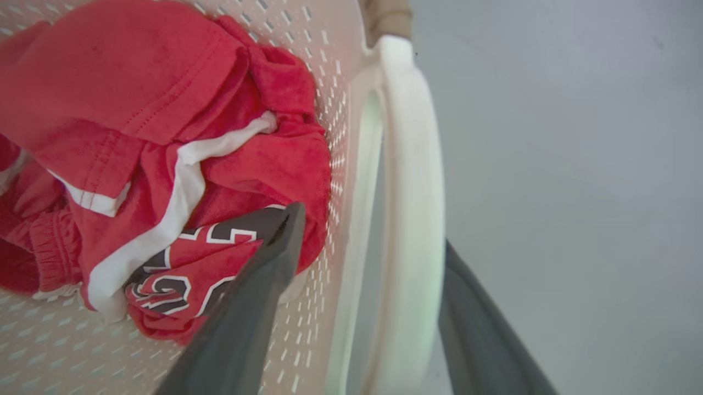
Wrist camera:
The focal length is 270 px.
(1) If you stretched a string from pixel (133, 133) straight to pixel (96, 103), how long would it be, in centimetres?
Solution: 2.2cm
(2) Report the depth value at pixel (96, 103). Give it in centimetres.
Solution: 13.8cm
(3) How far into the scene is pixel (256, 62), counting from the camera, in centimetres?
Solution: 17.0cm
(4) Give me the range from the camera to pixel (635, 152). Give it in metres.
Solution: 0.265m
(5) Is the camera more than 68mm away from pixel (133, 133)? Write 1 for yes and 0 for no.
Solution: 1
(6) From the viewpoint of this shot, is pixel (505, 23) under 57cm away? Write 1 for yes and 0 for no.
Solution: 1
